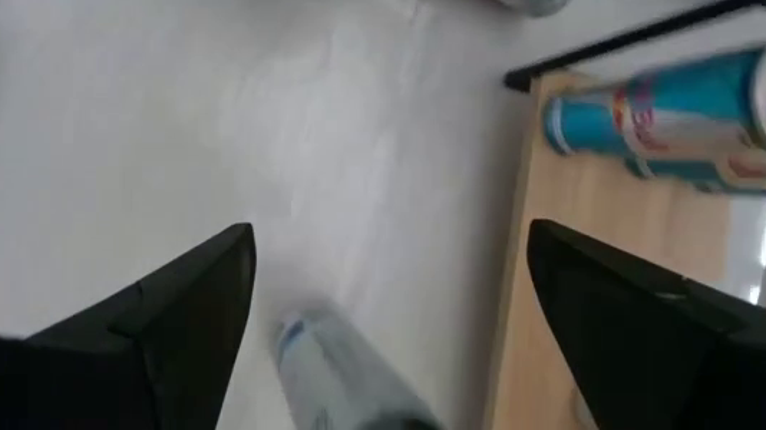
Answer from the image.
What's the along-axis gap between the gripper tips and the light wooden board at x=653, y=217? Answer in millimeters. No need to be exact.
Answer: approximately 224mm
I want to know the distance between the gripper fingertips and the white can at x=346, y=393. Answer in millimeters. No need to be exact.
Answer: approximately 121mm
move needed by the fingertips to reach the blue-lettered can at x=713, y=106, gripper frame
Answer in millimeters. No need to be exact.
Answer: right: 159mm, then up: 9mm, then forward: 114mm
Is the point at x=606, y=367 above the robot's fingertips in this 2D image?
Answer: no
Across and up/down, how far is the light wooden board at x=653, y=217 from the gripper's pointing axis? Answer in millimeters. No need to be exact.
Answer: right: 224mm, then down: 102mm
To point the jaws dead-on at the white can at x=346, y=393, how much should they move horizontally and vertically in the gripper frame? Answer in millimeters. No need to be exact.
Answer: left: 10mm, then down: 105mm
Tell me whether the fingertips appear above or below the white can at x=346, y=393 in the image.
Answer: above
